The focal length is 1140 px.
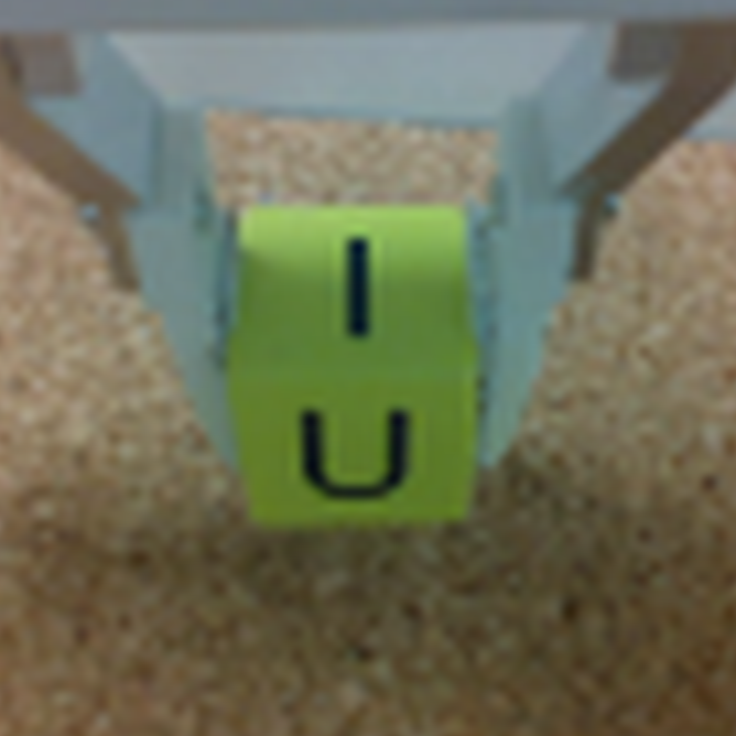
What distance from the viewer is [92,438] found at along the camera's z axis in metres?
0.207

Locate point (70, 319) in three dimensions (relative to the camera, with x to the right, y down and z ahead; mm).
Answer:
(-60, -10, 231)

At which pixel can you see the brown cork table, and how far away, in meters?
(92, 644), 0.175 meters

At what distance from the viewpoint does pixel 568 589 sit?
7.21 inches

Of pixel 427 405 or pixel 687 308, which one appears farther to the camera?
pixel 687 308

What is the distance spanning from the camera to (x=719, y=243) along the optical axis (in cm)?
25.2

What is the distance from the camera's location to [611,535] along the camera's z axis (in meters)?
0.192

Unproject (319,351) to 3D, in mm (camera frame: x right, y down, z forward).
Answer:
(-8, -3, 178)

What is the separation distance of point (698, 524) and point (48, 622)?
0.354 feet

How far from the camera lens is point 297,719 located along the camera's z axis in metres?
0.166

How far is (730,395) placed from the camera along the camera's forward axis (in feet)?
0.712

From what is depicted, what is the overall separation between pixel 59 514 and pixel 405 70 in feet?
0.484

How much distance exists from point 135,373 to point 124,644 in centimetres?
6.1

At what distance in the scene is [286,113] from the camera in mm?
290

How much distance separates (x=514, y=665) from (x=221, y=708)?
0.044 metres

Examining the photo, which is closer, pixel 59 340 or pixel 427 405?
pixel 427 405

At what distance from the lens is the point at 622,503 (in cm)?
19.7

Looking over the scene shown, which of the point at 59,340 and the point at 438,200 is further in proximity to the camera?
the point at 438,200
